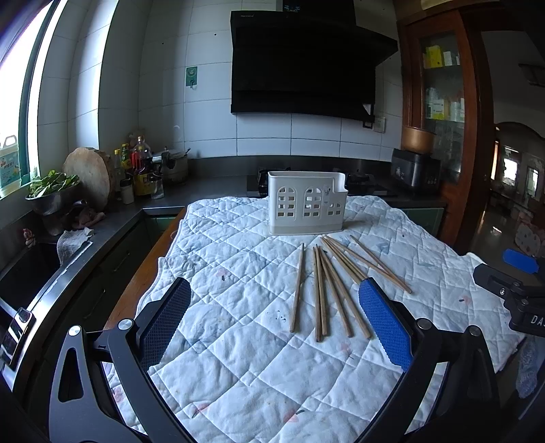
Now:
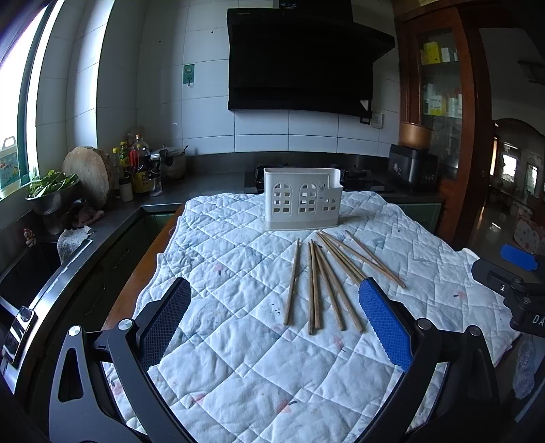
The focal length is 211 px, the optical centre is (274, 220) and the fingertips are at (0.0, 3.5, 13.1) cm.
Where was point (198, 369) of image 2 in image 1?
[202, 377]
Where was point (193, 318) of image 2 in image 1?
[196, 324]
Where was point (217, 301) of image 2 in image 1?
[220, 307]
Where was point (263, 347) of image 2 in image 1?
[268, 355]
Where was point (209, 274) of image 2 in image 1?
[212, 279]
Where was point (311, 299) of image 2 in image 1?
[317, 305]
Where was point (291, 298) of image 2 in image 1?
[297, 304]
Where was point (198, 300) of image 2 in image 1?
[201, 305]
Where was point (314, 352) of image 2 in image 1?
[321, 360]
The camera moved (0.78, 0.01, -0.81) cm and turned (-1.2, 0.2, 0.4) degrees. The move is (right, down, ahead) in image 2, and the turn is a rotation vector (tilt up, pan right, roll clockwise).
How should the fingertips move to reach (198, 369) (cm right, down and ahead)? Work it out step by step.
In image 1: (202, 377)
Lens distortion: too large to triangulate
Depth by eye ~ 19.1 cm
Right of the camera ~ -9.0 cm
Down from the camera ~ 17.7 cm
From the fingertips = (right, down, depth) - fingertips = (-9.0, 17.7, 19.1) - (0.0, 3.5, 13.1) = (-9.0, 14.2, 6.0) cm
Would closing now pinch that exact spot? no
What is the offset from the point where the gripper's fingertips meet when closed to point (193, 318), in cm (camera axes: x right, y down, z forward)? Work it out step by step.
In image 1: (196, 324)
Lens distortion: too large to triangulate
Depth by eye ~ 26.5 cm
Right of the camera ~ -11.7 cm
Down from the camera ~ 14.1 cm
From the fingertips = (right, down, depth) - fingertips = (-11.7, 14.1, 26.5) - (0.0, 3.5, 13.1) = (-11.7, 10.6, 13.4) cm
Would closing now pinch that exact spot? no
